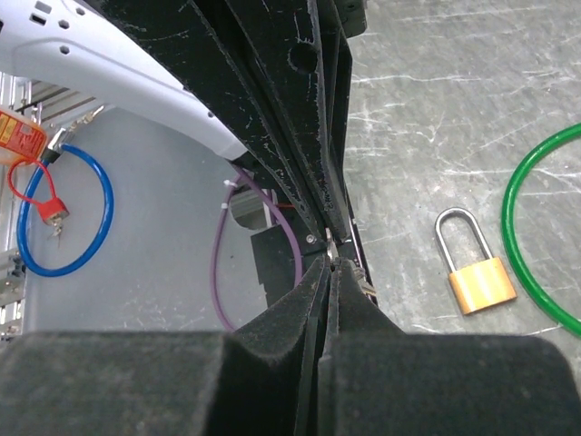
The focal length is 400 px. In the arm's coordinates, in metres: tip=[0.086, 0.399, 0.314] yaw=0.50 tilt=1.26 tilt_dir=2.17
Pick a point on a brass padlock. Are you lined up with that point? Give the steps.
Brass padlock: pixel (480, 285)
Going straight down, the gripper lands at: (424, 333)
Error right in the picture ≈ 0.062 m
Error up in the picture ≈ 0.044 m
Picture right, in the arm's axes = (cos(yaw), sin(yaw)) = (cos(0.50), sin(0.50)) = (0.878, 0.479)
Picture up, in the arm's axes = (-sin(yaw), cos(yaw)) = (-0.479, 0.878)
Move = error right × picture right + error up × picture up = 0.062 × (0.878, 0.479) + 0.044 × (-0.479, 0.878) = (0.033, 0.068) m
Goal = tip + move = (0.086, 0.399) + (0.033, 0.068) = (0.119, 0.467) m
Length of the move = √(0.033² + 0.068²) = 0.076 m
Lined up (within 0.02 m)? 0.076 ≥ 0.02, so no
